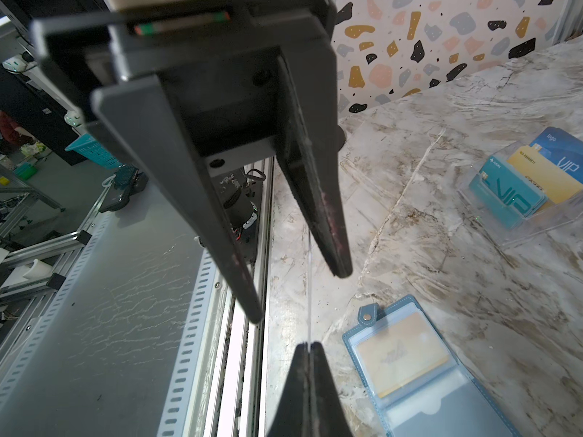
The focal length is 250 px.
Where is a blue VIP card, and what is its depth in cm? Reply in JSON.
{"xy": [572, 155], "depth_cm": 29.8}
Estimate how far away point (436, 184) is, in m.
0.411
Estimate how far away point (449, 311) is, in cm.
29.7
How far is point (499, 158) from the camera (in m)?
0.339
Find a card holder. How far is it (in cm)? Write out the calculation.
Position in the image: (429, 398)
Opposite edges: (380, 418), (457, 358)
Apparent span = √((457 − 380)² + (418 − 358)²) = 98 px
Actual span ≈ 10.1 cm
Depth = focal length × actual span / apparent span = 250 × 10.1 / 98 = 25.8 cm
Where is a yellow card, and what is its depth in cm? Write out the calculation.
Position in the image: (533, 166)
Opposite edges: (537, 186), (554, 163)
Apparent span = √((554 − 537)² + (186 − 163)²) = 29 px
Actual span ≈ 3.3 cm
Depth = focal length × actual span / apparent span = 250 × 3.3 / 29 = 28.4 cm
